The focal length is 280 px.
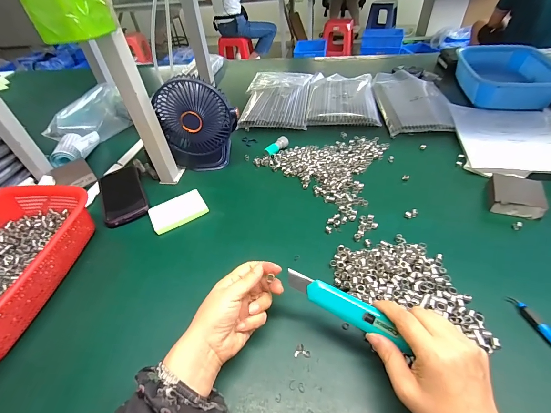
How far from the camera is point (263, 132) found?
0.711m

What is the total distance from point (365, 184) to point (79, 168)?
634 mm

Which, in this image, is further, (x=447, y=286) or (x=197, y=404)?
(x=447, y=286)

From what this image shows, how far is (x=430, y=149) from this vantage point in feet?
2.007

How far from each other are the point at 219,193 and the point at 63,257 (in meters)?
0.263

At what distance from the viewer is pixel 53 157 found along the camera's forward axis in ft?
2.111

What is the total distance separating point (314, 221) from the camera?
47.7cm

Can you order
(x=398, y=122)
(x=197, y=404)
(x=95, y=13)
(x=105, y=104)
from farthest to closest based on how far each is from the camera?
1. (x=105, y=104)
2. (x=398, y=122)
3. (x=95, y=13)
4. (x=197, y=404)

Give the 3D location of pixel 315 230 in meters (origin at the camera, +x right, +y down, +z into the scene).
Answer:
(0.067, 0.039, 0.462)

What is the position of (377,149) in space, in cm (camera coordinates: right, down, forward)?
(22.4, -12.5, 61.4)

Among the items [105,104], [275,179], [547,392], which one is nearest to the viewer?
[547,392]

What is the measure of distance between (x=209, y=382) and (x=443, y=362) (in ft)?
0.694

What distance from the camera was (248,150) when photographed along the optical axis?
2.164 feet

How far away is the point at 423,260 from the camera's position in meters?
0.389

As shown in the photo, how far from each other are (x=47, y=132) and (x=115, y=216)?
1.781 feet

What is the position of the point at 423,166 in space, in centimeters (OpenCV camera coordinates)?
(30.4, -8.3, 57.3)

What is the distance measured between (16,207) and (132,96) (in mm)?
303

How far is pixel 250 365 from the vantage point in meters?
0.324

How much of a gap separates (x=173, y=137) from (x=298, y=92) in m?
0.448

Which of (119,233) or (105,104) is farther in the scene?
(105,104)

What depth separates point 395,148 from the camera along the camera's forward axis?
2.026 ft

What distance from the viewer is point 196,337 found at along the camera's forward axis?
280 mm

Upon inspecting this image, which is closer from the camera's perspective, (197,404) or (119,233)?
(197,404)
